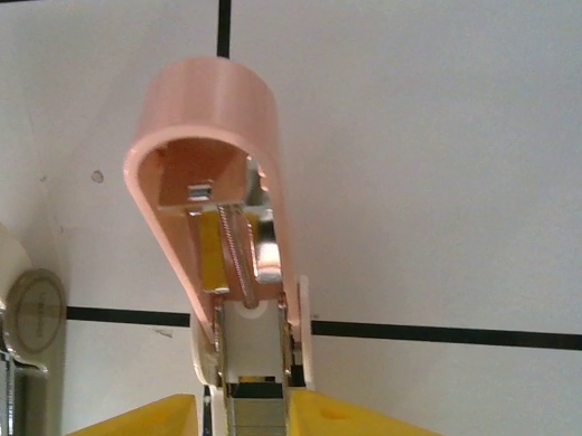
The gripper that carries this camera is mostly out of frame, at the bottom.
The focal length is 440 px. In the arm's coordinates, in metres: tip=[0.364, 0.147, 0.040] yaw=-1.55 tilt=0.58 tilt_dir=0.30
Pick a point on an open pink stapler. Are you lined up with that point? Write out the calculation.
Open pink stapler: at (210, 104)
Spot straight below the gripper: (249, 405)
Offset right in the image ≈ 0.004 m
Offset up in the image ≈ 0.051 m
Image right, in the arm's axes = (cos(yaw), sin(yaw)) = (cos(-1.55), sin(-1.55)) = (0.021, -1.000)
Image up, in the arm's axes = (-sin(yaw), cos(yaw)) = (1.000, 0.021)
Move = offset right * image right + offset up * image up = 0.004 * (0.021, -1.000) + 0.051 * (1.000, 0.021) = (0.051, -0.003) m
Target = tip + move = (0.364, 0.147) + (0.051, -0.003) = (0.415, 0.144) m
Distance to move = sqrt(0.051^2 + (-0.003)^2) = 0.051 m
Lined up (within 0.02 m)? 0.051 >= 0.02, so no
